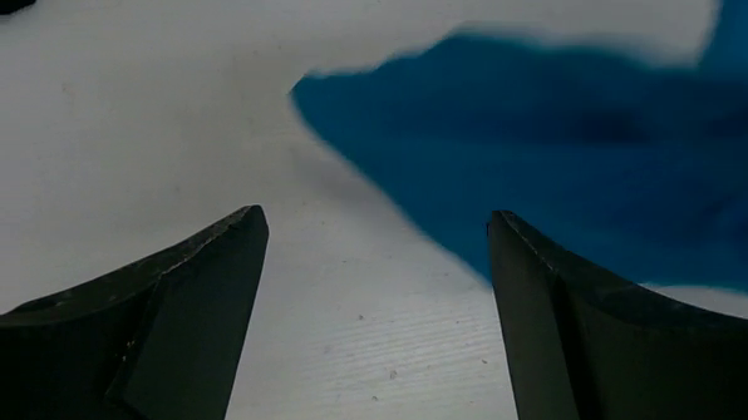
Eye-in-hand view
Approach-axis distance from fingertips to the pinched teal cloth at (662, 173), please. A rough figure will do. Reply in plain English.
The pinched teal cloth at (662, 173) is 15 cm ahead.
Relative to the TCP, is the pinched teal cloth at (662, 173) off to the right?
yes
